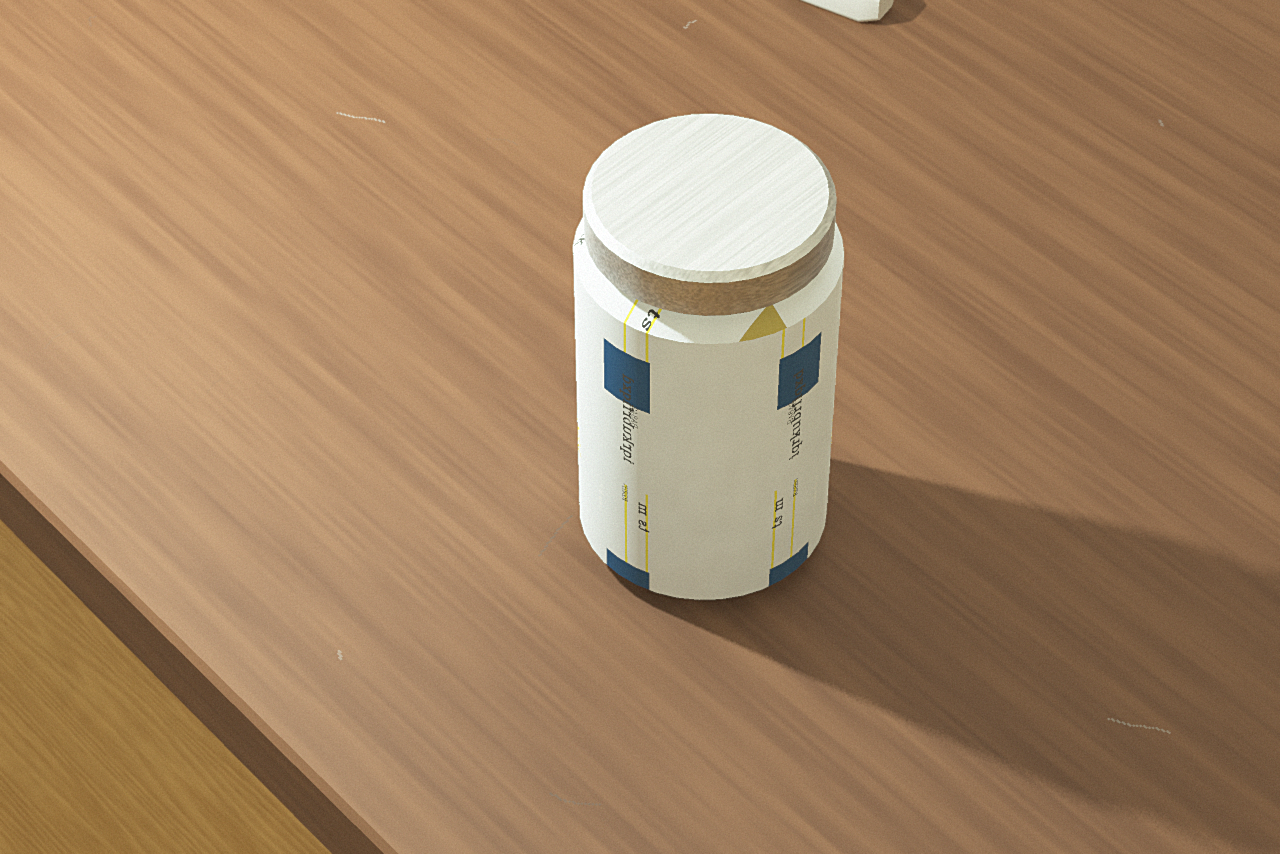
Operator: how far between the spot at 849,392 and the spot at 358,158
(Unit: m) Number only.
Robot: 0.183
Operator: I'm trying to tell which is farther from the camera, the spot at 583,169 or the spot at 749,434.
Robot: spot at 583,169
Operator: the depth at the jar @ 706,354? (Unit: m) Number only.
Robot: 0.708
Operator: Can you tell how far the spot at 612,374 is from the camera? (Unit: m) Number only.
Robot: 0.728
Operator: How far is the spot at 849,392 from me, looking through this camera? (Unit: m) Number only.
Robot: 0.838
